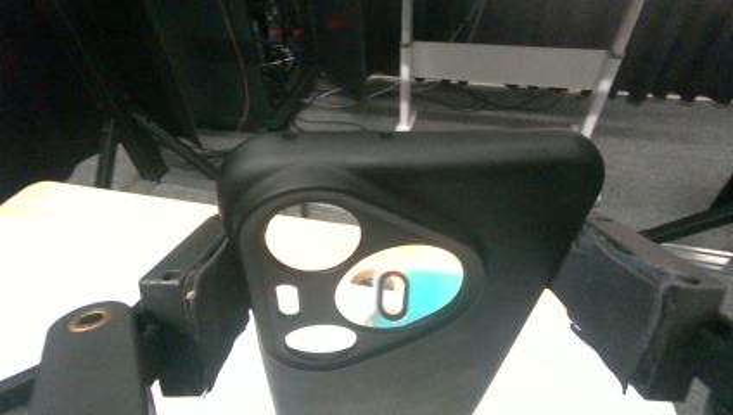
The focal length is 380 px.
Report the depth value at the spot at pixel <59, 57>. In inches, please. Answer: approximately 47.9 inches
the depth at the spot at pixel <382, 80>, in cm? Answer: approximately 207.8 centimetres
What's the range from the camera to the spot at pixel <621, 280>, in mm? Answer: approximately 72 millimetres
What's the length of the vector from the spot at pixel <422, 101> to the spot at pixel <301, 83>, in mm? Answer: approximately 623 millimetres
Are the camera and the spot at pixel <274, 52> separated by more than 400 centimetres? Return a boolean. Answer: false
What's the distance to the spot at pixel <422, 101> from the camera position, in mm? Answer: approximately 1937 millimetres
